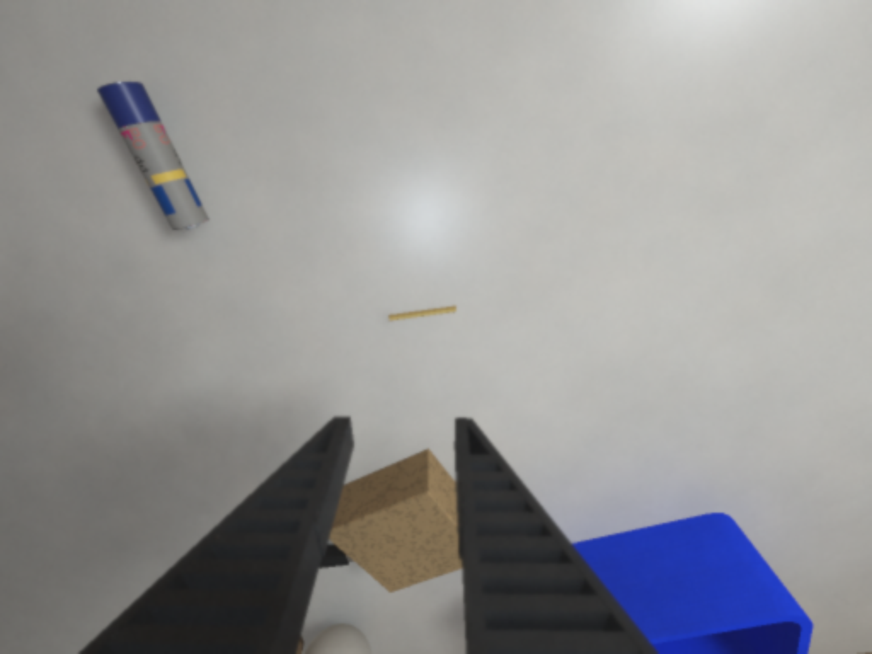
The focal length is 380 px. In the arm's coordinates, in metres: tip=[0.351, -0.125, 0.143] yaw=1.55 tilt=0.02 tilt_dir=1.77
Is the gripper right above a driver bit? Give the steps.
Driver bit: pixel (423, 312)
Where the gripper would land: (415, 307)
Error right in the image ≈ 0.003 m
Error up in the image ≈ -0.001 m
Image right, in the arm's axes = (cos(yaw), sin(yaw)) = (cos(1.55), sin(1.55)) = (0.021, 1.000)
Image up, in the arm's axes = (-sin(yaw), cos(yaw)) = (-1.000, 0.021)
Move = error right × image right + error up × image up = 0.003 × (0.021, 1.000) + (-0.001) × (-1.000, 0.021) = (0.001, 0.003) m
New position = tip + move = (0.351, -0.125) + (0.001, 0.003) = (0.352, -0.122) m
Length of the move = √(0.001² + 0.003²) = 0.003 m
Lined up (within 0.02 m)? 0.003 < 0.02, so yes
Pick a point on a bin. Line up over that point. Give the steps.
Bin: pixel (699, 588)
Where the gripper would land: (415, 307)
Error right in the image ≈ 0.165 m
Error up in the image ≈ -0.163 m
Image right, in the arm's axes = (cos(yaw), sin(yaw)) = (cos(1.55), sin(1.55)) = (0.021, 1.000)
Image up, in the arm's axes = (-sin(yaw), cos(yaw)) = (-1.000, 0.021)
Move = error right × image right + error up × image up = 0.165 × (0.021, 1.000) + (-0.163) × (-1.000, 0.021) = (0.166, 0.162) m
New position = tip + move = (0.351, -0.125) + (0.166, 0.162) = (0.517, 0.037) m
Length of the move = √(0.166² + 0.162²) = 0.232 m
Already lined up (within 0.02 m)? 0.232 ≥ 0.02, so no
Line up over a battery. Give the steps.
Battery: pixel (154, 152)
Where the gripper would land: (415, 307)
Error right in the image ≈ -0.094 m
Error up in the image ≈ 0.069 m
Image right, in the arm's axes = (cos(yaw), sin(yaw)) = (cos(1.55), sin(1.55)) = (0.021, 1.000)
Image up, in the arm's axes = (-sin(yaw), cos(yaw)) = (-1.000, 0.021)
Move = error right × image right + error up × image up = -0.094 × (0.021, 1.000) + 0.069 × (-1.000, 0.021) = (-0.071, -0.093) m
New position = tip + move = (0.351, -0.125) + (-0.071, -0.093) = (0.280, -0.218) m
Length of the move = √((-0.071)² + (-0.093)²) = 0.117 m
Already lined up (within 0.02 m)? 0.117 ≥ 0.02, so no
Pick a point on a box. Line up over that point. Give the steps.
Box: pixel (401, 522)
Where the gripper would land: (415, 307)
Error right in the image ≈ -0.010 m
Error up in the image ≈ -0.116 m
Image right, in the arm's axes = (cos(yaw), sin(yaw)) = (cos(1.55), sin(1.55)) = (0.021, 1.000)
Image up, in the arm's axes = (-sin(yaw), cos(yaw)) = (-1.000, 0.021)
Move = error right × image right + error up × image up = -0.010 × (0.021, 1.000) + (-0.116) × (-1.000, 0.021) = (0.116, -0.012) m
New position = tip + move = (0.351, -0.125) + (0.116, -0.012) = (0.467, -0.137) m
Length of the move = √(0.116² + (-0.012)²) = 0.117 m
Already lined up (within 0.02 m)? 0.117 ≥ 0.02, so no
